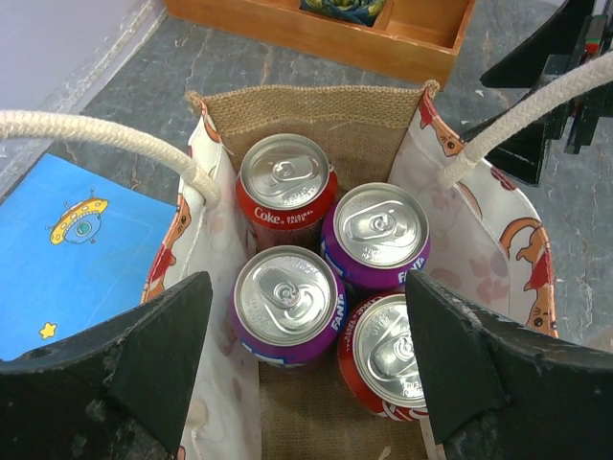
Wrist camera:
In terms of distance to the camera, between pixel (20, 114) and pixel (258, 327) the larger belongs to pixel (258, 327).
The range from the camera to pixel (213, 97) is 19.9 cm.
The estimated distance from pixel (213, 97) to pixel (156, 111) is 23.2 cm.
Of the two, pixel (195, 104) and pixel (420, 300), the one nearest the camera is pixel (420, 300).
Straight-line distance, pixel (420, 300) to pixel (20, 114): 14.1 cm.
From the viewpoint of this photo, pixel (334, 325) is 19.7 cm away.
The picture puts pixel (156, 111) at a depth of 39.5 cm.
